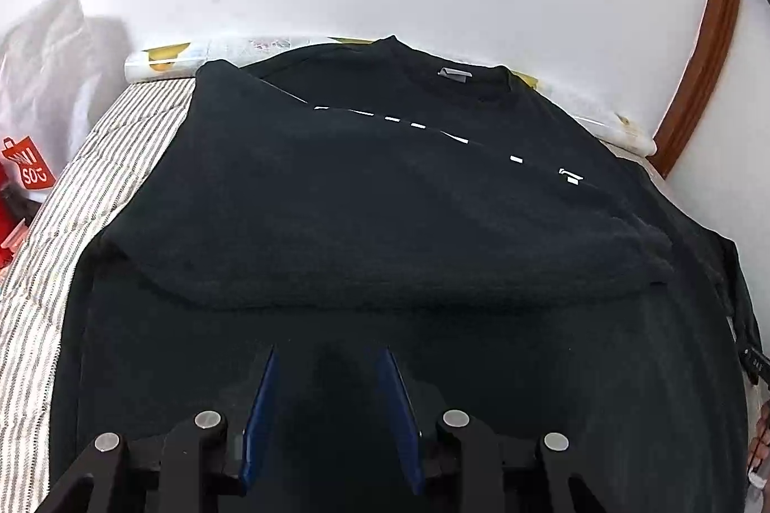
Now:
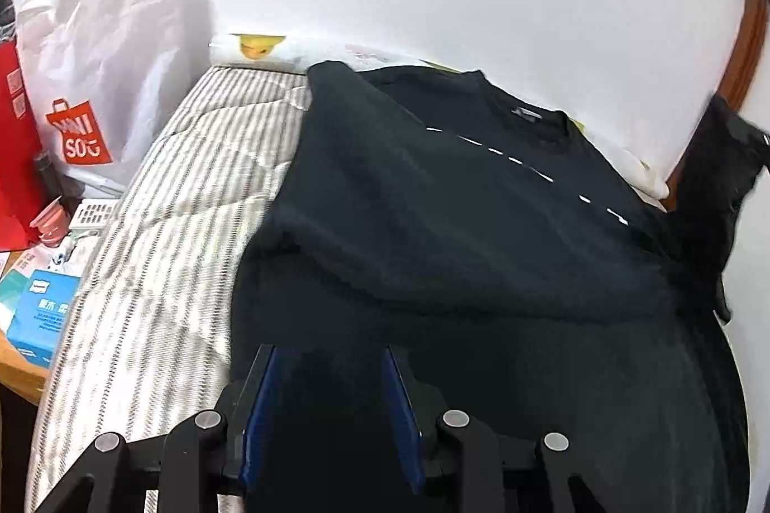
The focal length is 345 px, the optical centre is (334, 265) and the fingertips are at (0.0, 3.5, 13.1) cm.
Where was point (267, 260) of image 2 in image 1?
[101, 266]
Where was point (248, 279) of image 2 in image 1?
[83, 287]
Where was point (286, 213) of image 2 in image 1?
[117, 223]
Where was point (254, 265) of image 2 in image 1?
[89, 274]
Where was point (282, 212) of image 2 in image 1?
[115, 219]
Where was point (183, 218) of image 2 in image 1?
[79, 235]
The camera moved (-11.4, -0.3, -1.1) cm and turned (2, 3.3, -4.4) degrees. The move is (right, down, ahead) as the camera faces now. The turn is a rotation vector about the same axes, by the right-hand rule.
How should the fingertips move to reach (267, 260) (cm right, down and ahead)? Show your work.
Same point in image 1: (101, 266)
Lens distortion: too large to triangulate
Depth by eye: about 17.3 cm
Right of the camera = (x - centre x) * depth / focal length = (267 - 334) * 17.3 / 345 = -3.4 cm
Down from the camera = (y - centre y) * depth / focal length = (260 - 265) * 17.3 / 345 = -0.3 cm
Offset = (right, down, depth) - fingertips = (-3.4, -0.3, 17.3) - (0.0, 3.5, 13.1) = (-3.4, -3.8, 4.2) cm
Between the fingers? no
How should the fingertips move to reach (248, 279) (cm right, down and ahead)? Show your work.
Same point in image 1: (83, 287)
Lens distortion: too large to triangulate
Depth by eye: about 16.4 cm
Right of the camera = (x - centre x) * depth / focal length = (248 - 334) * 16.4 / 345 = -4.1 cm
Down from the camera = (y - centre y) * depth / focal length = (279 - 265) * 16.4 / 345 = 0.7 cm
Offset = (right, down, depth) - fingertips = (-4.1, 0.7, 16.4) - (0.0, 3.5, 13.1) = (-4.1, -2.8, 3.3) cm
Between the fingers? no
